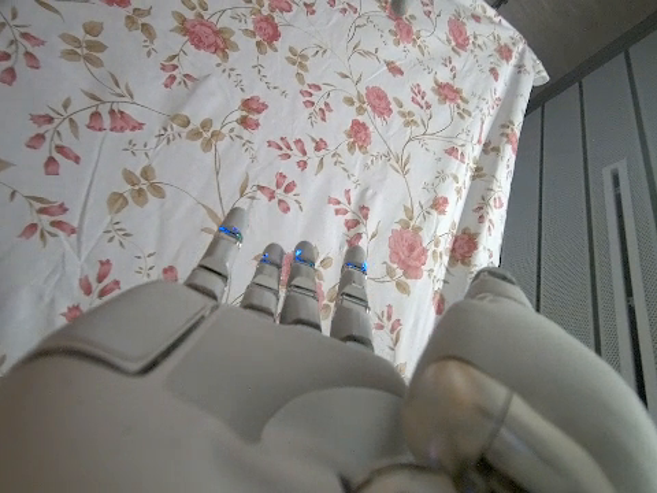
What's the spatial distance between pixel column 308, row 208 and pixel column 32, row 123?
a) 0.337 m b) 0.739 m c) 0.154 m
a
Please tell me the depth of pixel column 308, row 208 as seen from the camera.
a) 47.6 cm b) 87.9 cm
a
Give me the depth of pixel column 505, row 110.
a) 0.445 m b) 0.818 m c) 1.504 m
b
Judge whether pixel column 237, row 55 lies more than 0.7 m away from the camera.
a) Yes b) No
b
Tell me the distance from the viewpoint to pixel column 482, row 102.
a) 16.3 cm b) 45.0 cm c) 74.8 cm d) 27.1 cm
c
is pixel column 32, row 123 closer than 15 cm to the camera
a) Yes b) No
b
